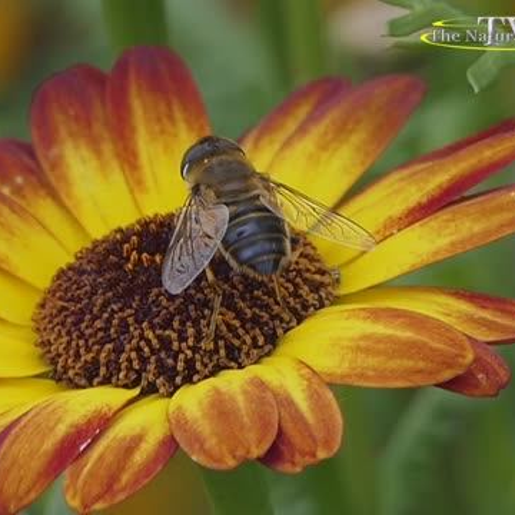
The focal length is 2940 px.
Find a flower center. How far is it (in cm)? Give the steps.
Location: (159, 324)
Edge pixels: (36, 326), (334, 295)
Size in the image = sqrt((334 - 36)^2 + (326 - 295)^2) = 300 px
True size ≈ 2.5 cm
Depth = focal length * true size / size in the image = 2940 * 2.5 / 300 = 24.5 cm
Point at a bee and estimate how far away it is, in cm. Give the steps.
Location: (242, 216)
Edge pixels: (179, 213), (374, 239)
Size in the image = sqrt((374 - 179)^2 + (239 - 213)^2) = 197 px
True size ≈ 1.6 cm
Depth = focal length * true size / size in the image = 2940 * 1.6 / 197 = 23.9 cm
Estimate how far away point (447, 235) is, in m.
0.236
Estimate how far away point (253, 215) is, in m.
0.240
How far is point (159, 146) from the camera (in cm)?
26.1
